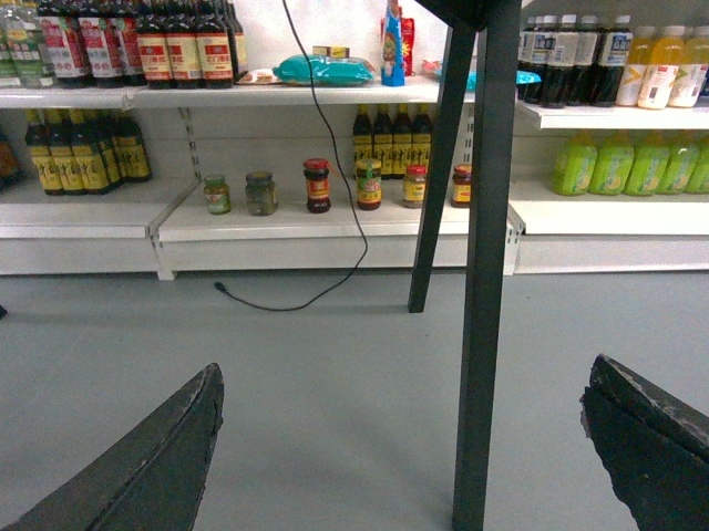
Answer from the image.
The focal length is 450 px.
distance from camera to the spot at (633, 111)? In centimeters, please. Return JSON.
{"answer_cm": 114.4}
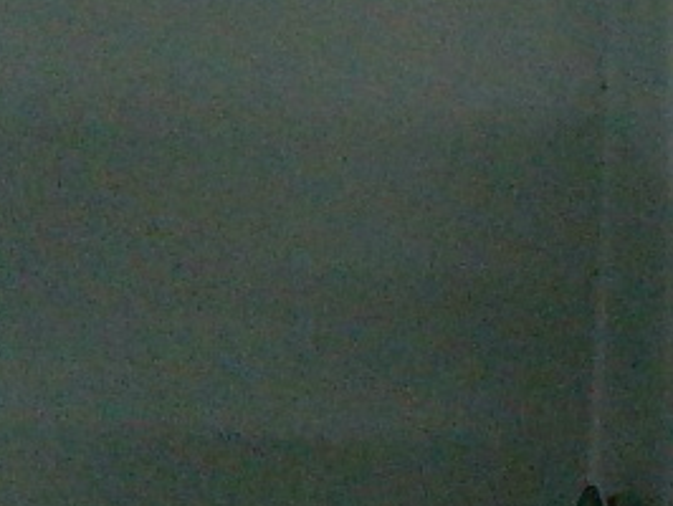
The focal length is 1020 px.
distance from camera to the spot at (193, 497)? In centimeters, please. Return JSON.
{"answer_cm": 11.5}
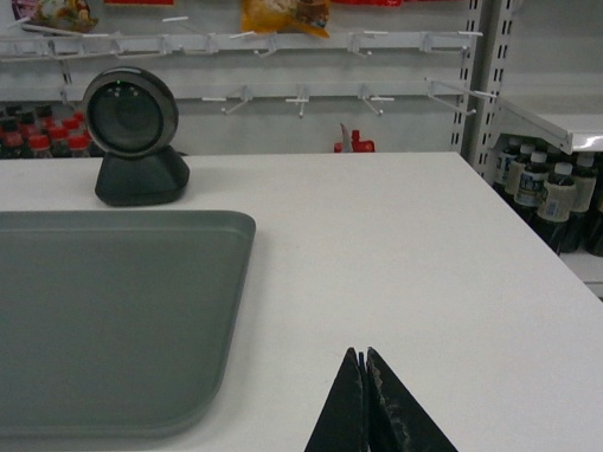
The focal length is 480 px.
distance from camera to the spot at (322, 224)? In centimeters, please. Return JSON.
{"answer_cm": 48.5}
